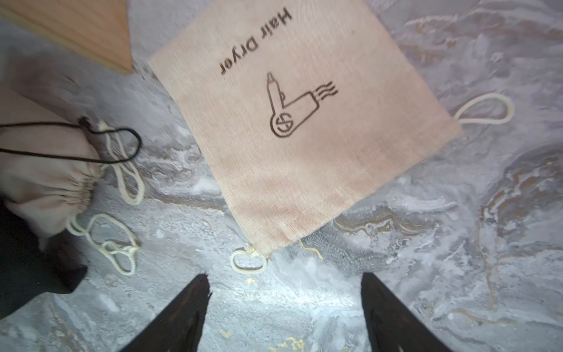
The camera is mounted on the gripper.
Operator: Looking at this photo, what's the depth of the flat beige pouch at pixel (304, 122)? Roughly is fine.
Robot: Approx. 20 cm
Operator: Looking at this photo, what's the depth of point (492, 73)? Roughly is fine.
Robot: Approx. 16 cm
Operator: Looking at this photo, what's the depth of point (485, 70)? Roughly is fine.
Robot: Approx. 17 cm
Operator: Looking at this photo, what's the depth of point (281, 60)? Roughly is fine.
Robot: Approx. 20 cm
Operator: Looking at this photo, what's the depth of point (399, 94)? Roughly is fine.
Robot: Approx. 18 cm
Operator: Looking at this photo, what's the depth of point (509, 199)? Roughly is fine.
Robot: Approx. 16 cm
